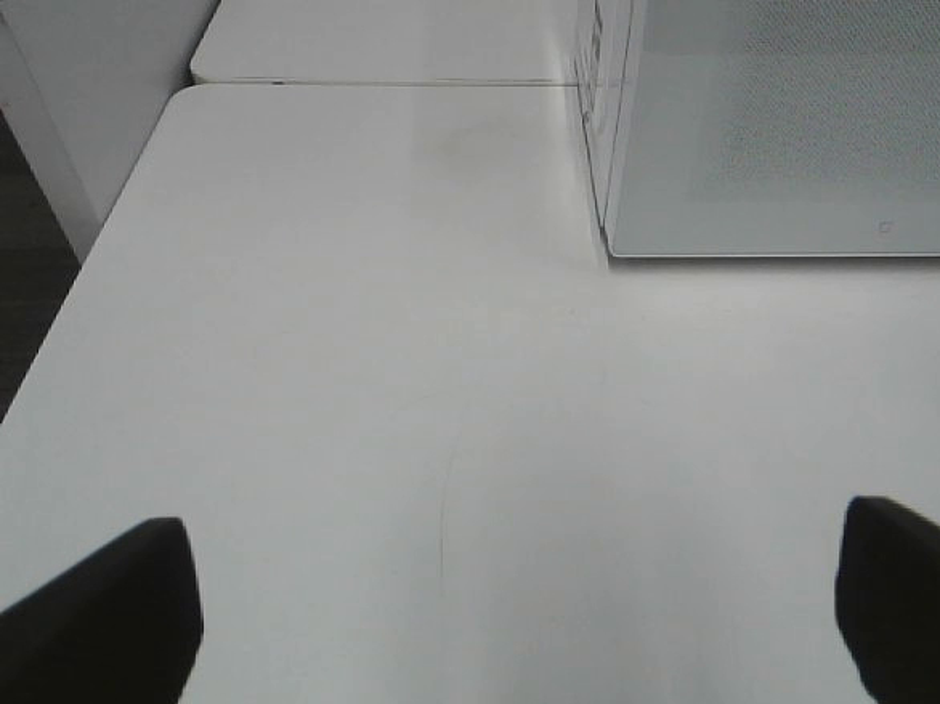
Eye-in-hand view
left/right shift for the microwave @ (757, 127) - 15 centimeters to the right
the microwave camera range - 46 centimeters
